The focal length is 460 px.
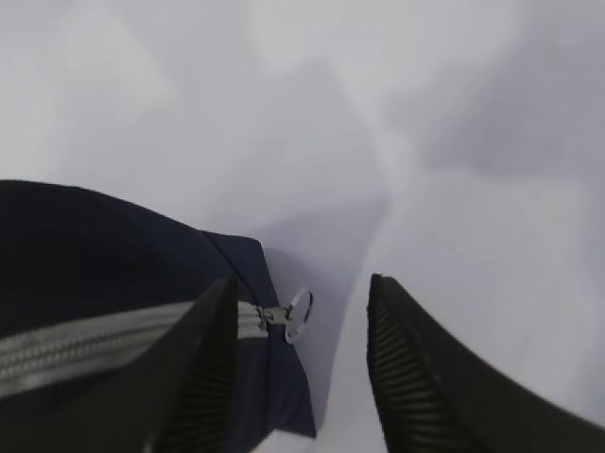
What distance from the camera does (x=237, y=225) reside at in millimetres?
345

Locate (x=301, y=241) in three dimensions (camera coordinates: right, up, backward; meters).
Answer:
(-0.002, -0.023, -0.327)

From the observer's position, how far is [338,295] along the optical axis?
0.308m

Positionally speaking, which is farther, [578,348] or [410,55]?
[410,55]

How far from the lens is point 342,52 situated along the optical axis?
0.375 metres

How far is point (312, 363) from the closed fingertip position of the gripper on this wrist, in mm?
192

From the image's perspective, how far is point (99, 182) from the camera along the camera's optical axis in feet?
1.276

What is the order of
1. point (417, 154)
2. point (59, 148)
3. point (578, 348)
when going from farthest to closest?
point (59, 148)
point (417, 154)
point (578, 348)

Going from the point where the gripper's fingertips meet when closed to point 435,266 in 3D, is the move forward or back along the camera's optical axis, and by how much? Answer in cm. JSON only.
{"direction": "forward", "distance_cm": 17.7}

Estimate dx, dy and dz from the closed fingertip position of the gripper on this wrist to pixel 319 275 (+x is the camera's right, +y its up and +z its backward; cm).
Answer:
(1.2, -2.0, -19.5)

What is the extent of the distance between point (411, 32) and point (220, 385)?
0.334 m

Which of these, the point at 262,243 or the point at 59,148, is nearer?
the point at 262,243

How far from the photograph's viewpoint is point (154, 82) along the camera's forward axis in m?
0.414

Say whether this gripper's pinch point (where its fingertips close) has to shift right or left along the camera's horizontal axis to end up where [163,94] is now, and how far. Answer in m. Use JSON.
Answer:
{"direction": "left", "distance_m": 0.122}

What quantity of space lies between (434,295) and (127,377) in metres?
0.246

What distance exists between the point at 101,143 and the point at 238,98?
0.419 ft

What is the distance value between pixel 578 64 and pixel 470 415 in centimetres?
32.9

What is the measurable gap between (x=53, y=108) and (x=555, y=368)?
1.478ft

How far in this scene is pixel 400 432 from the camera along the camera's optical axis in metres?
0.089

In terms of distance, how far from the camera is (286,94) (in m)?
0.374

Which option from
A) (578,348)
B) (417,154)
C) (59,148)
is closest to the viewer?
(578,348)

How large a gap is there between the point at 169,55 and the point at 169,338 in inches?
15.15

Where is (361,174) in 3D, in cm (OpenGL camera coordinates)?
(4.1, 2.5, -33.4)

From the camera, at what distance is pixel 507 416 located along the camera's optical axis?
0.207 feet

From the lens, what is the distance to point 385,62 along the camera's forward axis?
36.1 cm

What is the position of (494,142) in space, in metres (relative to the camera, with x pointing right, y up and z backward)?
(0.129, 0.045, -0.316)
